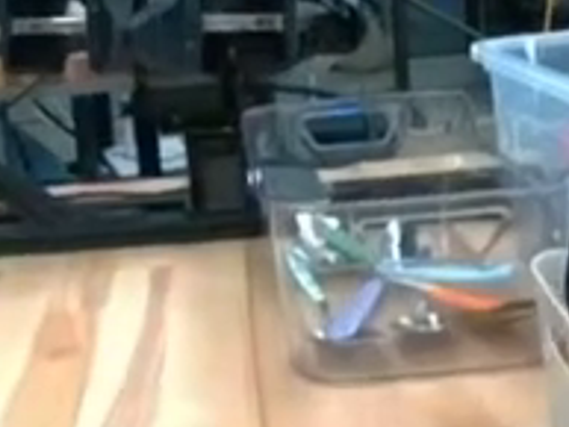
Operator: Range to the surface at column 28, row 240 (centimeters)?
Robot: Around 76.4 centimeters
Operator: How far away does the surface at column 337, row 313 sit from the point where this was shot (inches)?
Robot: Around 21.8 inches
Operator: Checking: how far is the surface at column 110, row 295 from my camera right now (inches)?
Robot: Around 26.8 inches
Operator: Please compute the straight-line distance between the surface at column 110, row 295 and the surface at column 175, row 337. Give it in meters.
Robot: Around 0.089 meters
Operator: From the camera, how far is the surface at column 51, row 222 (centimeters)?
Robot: Around 76.7 centimeters
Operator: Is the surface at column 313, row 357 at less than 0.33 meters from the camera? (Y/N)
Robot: N
